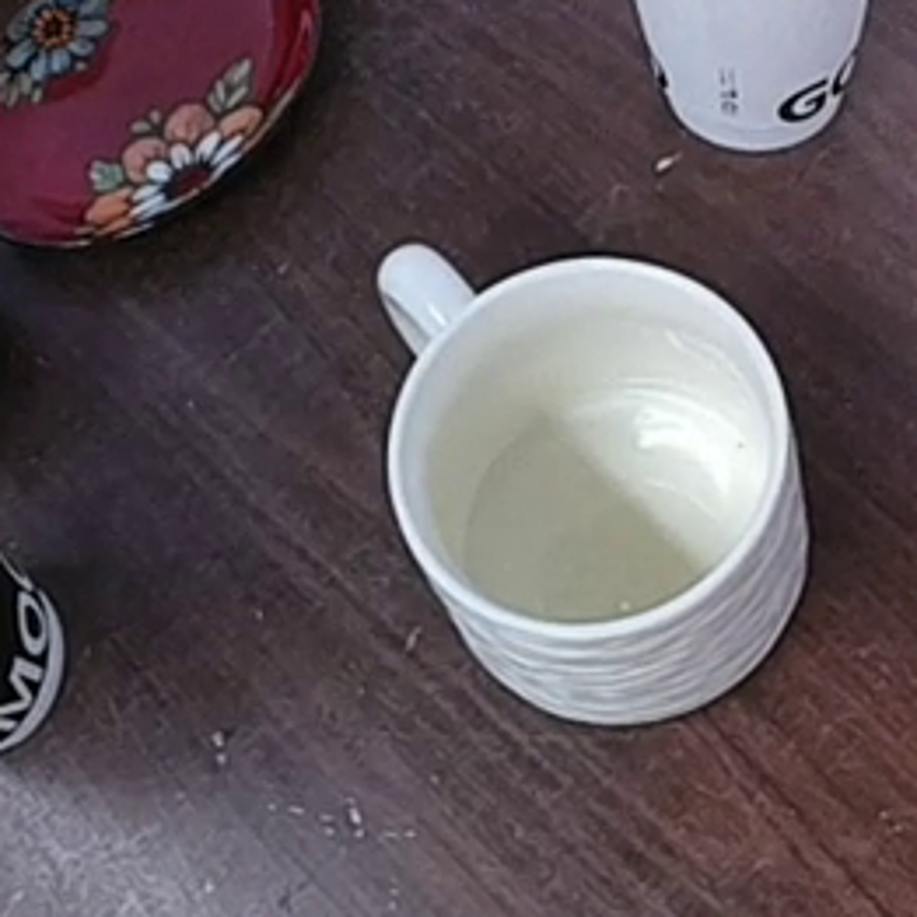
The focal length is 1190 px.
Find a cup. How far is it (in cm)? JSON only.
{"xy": [593, 460], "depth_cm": 31.9}
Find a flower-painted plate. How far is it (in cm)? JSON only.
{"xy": [148, 68], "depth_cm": 42.0}
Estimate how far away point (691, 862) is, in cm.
30.9
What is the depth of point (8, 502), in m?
0.377
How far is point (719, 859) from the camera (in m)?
0.308
